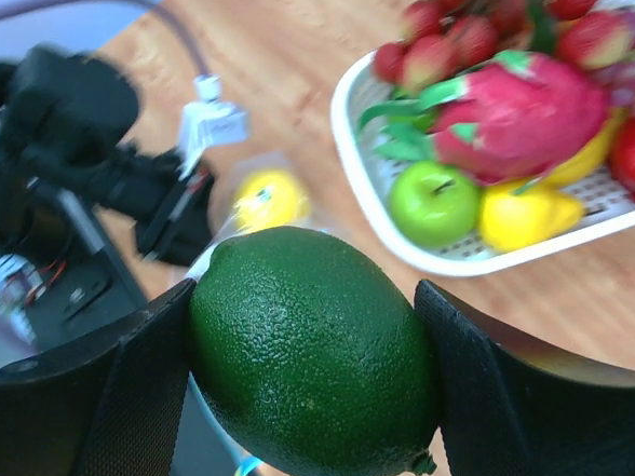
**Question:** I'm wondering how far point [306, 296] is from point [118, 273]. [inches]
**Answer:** About 16.5 inches.

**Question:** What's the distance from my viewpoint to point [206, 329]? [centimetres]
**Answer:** About 11.5 centimetres.

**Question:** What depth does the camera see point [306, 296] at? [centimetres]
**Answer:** About 11.2 centimetres.

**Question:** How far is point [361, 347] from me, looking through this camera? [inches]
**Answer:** About 4.2 inches.

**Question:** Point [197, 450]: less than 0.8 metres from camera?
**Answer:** Yes.

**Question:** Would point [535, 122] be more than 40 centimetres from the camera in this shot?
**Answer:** No.

